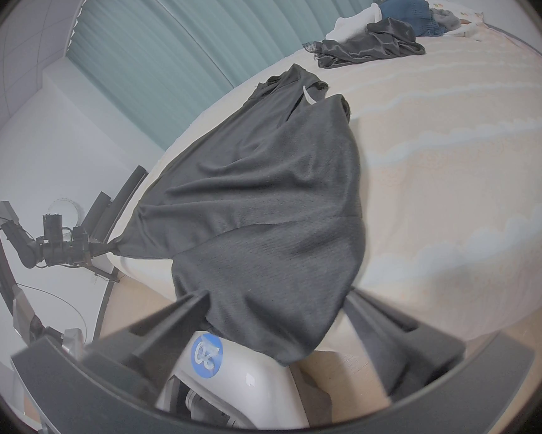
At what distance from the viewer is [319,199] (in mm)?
110

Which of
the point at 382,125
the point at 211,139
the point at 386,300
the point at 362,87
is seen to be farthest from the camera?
the point at 211,139

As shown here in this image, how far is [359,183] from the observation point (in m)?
0.10

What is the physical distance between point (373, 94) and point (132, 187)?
2656 mm

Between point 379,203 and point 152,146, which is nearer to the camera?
point 379,203

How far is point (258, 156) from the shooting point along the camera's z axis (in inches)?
6.61

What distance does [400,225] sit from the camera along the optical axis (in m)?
0.07

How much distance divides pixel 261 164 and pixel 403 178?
0.13 metres

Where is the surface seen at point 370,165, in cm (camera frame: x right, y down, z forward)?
(7.2, -3.6, 10.4)

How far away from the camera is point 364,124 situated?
0.420ft

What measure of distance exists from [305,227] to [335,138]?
0.07 meters

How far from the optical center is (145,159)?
199.4 centimetres

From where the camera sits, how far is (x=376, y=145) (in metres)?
0.11

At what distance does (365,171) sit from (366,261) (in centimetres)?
6.3

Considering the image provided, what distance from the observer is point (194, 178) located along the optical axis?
0.28 meters

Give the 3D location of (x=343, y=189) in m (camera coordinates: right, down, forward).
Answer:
(0.047, -0.018, 0.100)

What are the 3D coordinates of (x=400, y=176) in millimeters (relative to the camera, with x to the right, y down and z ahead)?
(84, -25, 87)

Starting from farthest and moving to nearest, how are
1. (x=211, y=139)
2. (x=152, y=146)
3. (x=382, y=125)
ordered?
(x=152, y=146), (x=211, y=139), (x=382, y=125)

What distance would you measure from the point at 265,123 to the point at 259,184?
149 millimetres

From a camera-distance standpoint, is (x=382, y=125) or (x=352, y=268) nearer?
(x=352, y=268)

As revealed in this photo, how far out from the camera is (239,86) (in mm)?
937

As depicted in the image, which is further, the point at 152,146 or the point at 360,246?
the point at 152,146

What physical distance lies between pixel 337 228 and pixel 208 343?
0.34m
